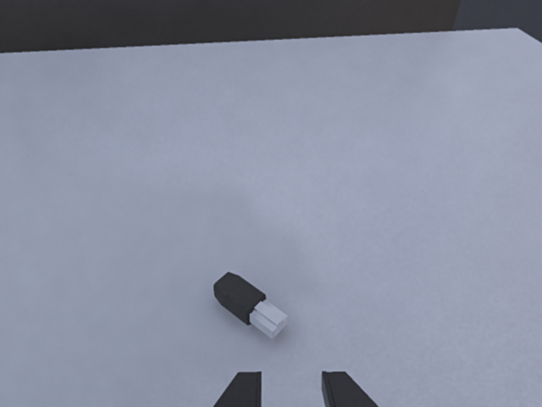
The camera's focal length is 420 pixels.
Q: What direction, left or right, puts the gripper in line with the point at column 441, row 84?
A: right
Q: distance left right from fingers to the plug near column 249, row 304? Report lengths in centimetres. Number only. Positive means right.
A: -1.6
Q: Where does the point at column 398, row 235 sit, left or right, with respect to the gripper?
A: right
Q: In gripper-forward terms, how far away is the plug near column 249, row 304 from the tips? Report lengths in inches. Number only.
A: 3.3
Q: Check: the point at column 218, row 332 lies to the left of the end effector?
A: Yes
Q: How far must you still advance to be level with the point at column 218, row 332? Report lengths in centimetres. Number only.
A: 8.5
